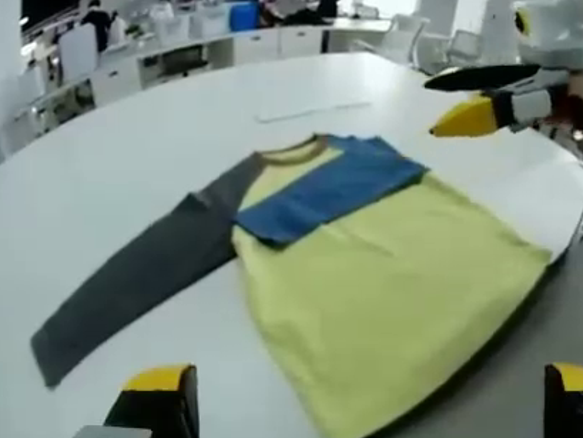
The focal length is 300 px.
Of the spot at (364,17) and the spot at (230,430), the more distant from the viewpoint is the spot at (364,17).
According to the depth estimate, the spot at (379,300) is 0.291m from the camera.
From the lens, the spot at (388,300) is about 0.290m away.
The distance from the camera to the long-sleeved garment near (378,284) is 0.306m.
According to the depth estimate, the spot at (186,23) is 1.903m from the camera.
